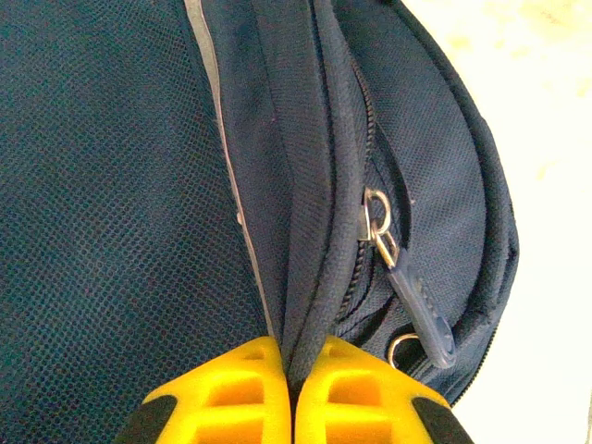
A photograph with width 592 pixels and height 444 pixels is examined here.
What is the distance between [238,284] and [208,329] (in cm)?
1.8

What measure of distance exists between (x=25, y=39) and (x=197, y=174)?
3.86 inches

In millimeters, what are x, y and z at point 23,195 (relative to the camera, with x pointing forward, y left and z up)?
(132, 97, 11)

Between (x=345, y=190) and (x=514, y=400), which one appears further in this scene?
(x=514, y=400)

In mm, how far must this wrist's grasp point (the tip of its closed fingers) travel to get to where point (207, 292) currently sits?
47

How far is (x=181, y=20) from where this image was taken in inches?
6.84

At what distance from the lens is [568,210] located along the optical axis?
28.0cm

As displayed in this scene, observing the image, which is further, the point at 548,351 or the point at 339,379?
the point at 548,351

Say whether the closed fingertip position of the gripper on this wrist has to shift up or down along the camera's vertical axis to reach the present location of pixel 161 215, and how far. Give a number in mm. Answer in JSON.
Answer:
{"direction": "up", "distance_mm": 38}

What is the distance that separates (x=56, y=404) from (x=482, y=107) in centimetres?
34.4

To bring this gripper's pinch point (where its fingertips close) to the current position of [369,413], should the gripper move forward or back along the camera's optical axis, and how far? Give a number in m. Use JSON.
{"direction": "back", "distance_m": 0.035}

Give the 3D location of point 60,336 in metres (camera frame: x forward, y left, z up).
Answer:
(0.118, 0.075, -0.036)

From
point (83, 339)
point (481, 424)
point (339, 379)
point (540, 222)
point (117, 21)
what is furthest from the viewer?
point (540, 222)

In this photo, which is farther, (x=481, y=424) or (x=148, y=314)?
(x=481, y=424)

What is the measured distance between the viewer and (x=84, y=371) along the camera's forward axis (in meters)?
0.116

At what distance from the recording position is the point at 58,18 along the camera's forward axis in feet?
0.527

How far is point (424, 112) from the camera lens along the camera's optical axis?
11.7 centimetres

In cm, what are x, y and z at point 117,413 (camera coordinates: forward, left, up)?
(11.4, 5.4, -6.0)

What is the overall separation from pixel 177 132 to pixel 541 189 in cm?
27.9

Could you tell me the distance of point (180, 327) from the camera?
0.404ft

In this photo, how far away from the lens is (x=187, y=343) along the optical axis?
12.2 cm

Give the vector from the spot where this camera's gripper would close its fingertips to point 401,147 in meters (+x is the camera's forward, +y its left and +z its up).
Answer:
(0.017, -0.033, 0.058)

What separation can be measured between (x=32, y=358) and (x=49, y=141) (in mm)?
80

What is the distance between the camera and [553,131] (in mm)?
310

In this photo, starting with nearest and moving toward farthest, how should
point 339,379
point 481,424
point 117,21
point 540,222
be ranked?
point 339,379 < point 117,21 < point 481,424 < point 540,222

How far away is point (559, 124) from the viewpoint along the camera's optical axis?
31.5 cm

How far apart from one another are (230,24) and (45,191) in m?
0.098
